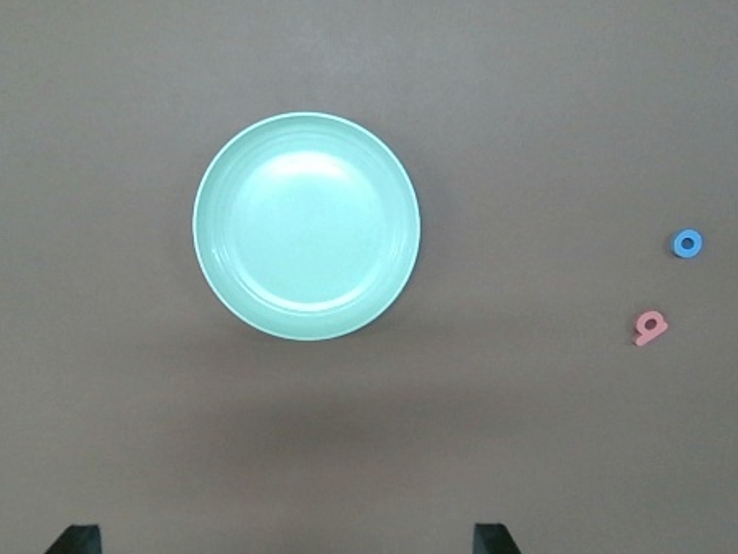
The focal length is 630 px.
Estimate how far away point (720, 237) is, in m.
0.563
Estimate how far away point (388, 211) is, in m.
0.556
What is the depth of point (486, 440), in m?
0.603
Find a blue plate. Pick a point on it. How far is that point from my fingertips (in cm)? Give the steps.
Where the fingertips would meet: pixel (289, 539), depth ≈ 16.4 cm
Blue plate: pixel (303, 207), depth ≈ 56.2 cm
Forward = object depth − fingertip depth = 56.2 − 16.4 = 39.8 cm
Right of the fingertips ≈ -1.2 cm
Down from the fingertips ≈ -14.5 cm
Straight-line distance = √(forward² + right² + down²) = √(39.8² + (-1.2)² + (-14.5)²) = 42.4 cm
